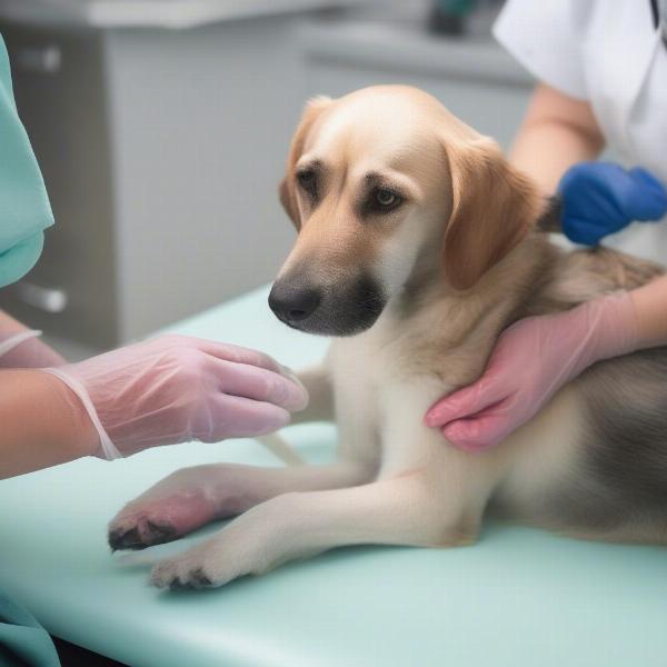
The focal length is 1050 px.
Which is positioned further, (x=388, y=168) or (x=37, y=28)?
(x=37, y=28)

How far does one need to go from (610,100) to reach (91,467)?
72 cm

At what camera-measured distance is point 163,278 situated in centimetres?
230

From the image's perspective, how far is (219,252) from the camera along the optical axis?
7.86 ft

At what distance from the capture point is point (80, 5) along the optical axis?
2020 millimetres

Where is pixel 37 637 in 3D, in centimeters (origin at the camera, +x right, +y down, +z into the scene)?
(-23, 23, 80)

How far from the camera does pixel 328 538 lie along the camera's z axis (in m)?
0.89

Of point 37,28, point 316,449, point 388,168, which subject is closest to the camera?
point 388,168

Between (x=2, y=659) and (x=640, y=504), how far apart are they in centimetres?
58

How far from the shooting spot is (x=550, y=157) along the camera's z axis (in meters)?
1.27

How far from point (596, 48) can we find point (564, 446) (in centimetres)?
53

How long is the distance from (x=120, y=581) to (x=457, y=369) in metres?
0.35

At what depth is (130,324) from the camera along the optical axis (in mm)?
2275

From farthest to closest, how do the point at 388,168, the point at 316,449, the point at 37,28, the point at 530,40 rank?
the point at 37,28
the point at 530,40
the point at 316,449
the point at 388,168

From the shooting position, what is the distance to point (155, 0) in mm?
2080

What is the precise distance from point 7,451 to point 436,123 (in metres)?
0.46

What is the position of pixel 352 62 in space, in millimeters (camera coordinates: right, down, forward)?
(45, -623, 2416)

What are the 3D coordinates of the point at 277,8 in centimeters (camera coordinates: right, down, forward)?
(-12, -72, 233)

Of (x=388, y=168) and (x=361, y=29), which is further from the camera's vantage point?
(x=361, y=29)

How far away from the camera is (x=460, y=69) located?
2242 millimetres

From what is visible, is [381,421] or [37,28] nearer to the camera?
[381,421]

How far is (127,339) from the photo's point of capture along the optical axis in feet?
7.42

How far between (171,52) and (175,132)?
166mm
